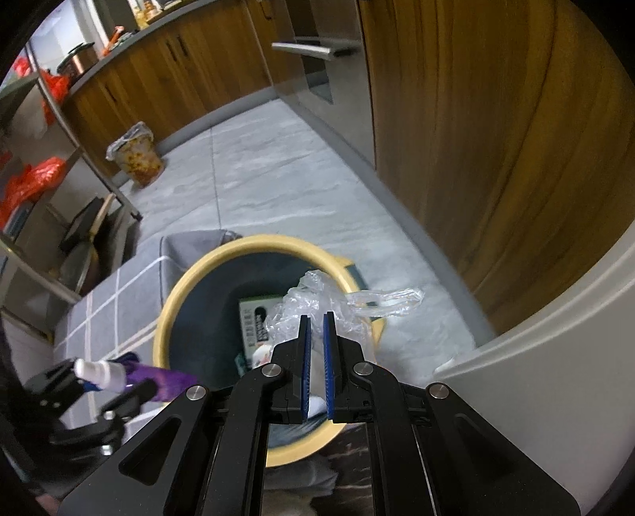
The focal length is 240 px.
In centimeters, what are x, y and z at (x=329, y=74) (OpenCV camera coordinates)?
(2.6, -46.2, 47.2)

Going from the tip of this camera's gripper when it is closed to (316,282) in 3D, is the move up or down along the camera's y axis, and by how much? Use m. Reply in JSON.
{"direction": "up", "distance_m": 0.026}

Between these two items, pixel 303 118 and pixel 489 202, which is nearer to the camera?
pixel 489 202

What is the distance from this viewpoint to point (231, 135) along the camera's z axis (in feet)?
3.469

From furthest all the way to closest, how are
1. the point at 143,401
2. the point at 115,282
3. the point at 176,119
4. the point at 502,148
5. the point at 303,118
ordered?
the point at 176,119
the point at 303,118
the point at 115,282
the point at 502,148
the point at 143,401

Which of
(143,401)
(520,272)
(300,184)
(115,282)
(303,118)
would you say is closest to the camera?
(143,401)

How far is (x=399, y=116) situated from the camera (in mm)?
332

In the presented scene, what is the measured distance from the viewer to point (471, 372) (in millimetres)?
232

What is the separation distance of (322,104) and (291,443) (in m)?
0.792

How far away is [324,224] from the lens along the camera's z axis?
0.633m

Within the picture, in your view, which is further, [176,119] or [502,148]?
[176,119]

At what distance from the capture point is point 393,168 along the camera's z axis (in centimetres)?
44.8

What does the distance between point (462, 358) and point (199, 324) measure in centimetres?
38.9

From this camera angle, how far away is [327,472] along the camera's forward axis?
291 millimetres

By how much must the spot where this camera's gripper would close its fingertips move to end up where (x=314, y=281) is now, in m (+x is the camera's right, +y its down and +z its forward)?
(-0.004, -0.026, 0.009)

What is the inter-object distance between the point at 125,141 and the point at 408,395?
1333 millimetres

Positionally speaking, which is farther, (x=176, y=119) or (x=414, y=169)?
(x=176, y=119)

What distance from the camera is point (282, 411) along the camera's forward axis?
65 mm

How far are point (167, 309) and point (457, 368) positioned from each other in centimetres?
39.7

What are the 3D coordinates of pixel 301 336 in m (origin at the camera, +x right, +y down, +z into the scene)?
(-0.007, 0.031, 0.100)

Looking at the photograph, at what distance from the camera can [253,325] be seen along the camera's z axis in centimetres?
36.6

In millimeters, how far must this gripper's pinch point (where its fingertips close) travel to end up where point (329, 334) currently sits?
27

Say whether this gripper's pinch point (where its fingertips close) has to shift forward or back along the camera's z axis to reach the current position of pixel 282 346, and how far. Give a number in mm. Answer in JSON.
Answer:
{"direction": "back", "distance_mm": 35}

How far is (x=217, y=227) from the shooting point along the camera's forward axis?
713 millimetres

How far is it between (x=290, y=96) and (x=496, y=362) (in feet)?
3.880

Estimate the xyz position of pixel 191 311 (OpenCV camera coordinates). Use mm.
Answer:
(-173, 67, 297)

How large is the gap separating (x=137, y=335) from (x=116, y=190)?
78.7 centimetres
